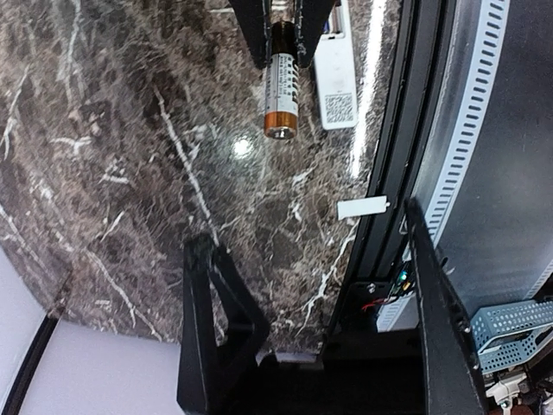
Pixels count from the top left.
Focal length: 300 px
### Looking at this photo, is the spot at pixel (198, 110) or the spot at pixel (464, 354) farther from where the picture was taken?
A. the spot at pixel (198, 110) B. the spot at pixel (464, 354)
A

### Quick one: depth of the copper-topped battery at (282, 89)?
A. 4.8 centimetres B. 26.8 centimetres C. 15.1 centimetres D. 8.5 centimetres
D

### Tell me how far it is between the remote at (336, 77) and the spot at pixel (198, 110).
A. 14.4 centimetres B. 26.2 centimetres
A

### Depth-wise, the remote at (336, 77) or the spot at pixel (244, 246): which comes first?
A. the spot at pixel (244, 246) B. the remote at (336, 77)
B

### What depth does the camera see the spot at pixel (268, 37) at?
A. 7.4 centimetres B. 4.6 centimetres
A

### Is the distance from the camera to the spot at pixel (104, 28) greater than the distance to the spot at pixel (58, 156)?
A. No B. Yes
A

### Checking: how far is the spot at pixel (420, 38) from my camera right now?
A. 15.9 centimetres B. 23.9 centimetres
B

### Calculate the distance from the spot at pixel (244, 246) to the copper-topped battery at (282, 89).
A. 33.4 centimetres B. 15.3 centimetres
A

